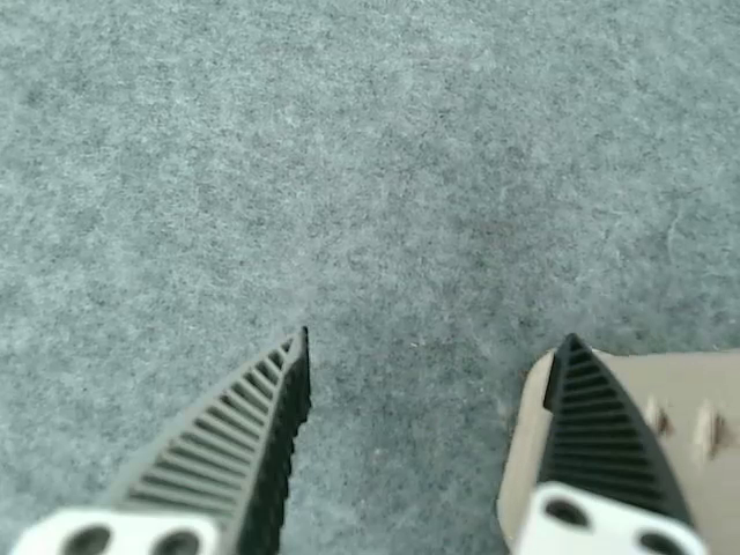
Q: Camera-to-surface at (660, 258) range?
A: 21.6 centimeters
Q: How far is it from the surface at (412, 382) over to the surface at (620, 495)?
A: 10.5 centimeters
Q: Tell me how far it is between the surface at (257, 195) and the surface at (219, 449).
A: 12.0 centimeters
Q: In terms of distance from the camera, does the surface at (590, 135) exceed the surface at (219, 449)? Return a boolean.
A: True
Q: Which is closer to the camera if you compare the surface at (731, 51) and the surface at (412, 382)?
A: The surface at (412, 382)
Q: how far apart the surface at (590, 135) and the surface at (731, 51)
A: 8.8 centimeters
